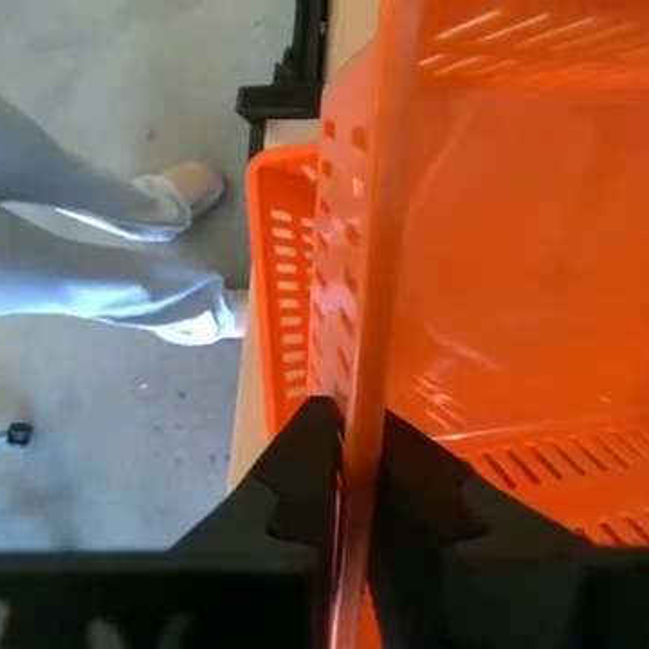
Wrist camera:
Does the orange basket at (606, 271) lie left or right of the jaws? right
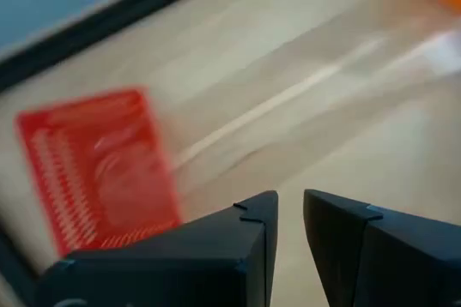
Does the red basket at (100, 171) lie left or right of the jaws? left
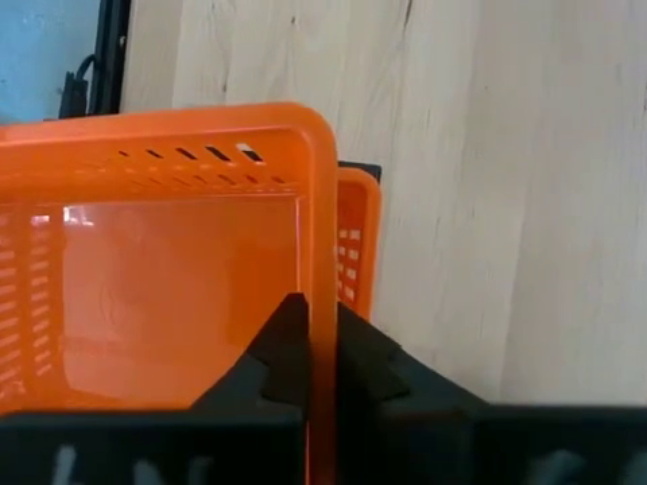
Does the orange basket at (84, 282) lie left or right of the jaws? left
